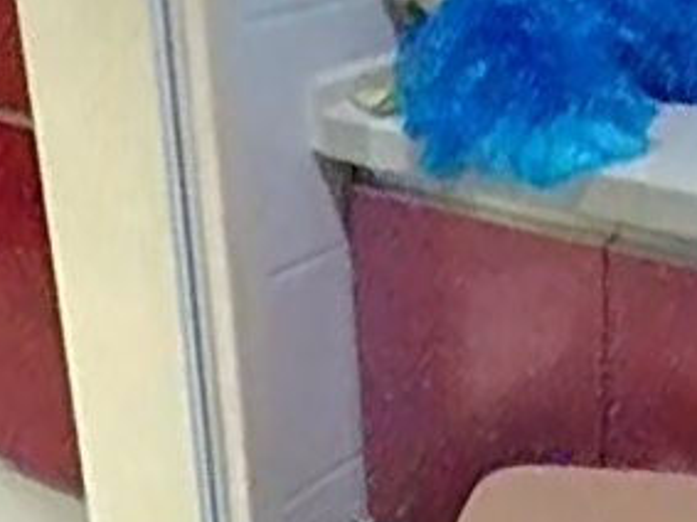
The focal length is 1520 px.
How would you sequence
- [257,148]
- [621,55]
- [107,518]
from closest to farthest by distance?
[621,55] < [257,148] < [107,518]

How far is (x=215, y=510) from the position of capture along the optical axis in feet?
5.827

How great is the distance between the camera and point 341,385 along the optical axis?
5.780ft

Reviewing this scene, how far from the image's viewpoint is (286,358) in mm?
1745

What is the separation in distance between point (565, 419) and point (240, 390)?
367mm

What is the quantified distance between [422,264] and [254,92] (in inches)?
10.66

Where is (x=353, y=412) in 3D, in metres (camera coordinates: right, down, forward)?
(0.006, 0.174, 1.757)

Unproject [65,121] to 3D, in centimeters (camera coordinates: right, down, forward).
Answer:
(-31.2, -15.4, 173.7)

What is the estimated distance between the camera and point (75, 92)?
1.704m

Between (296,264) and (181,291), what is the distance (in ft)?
0.431

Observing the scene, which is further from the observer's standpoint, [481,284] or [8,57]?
[8,57]

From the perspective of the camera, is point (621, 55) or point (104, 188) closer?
point (621, 55)

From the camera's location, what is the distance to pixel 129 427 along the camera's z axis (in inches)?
73.37

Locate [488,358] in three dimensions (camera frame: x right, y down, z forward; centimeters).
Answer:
(15.6, 10.8, 169.0)

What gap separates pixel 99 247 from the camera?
1.779 m

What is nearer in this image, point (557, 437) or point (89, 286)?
point (557, 437)

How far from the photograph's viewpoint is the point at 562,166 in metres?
1.457

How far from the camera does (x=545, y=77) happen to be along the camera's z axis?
1523 mm

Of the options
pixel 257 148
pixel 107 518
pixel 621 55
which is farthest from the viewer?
pixel 107 518

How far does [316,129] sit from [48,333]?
48.7 centimetres

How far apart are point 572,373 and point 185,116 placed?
1.611 ft

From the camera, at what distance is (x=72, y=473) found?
6.613 feet

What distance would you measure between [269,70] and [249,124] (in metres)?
0.064
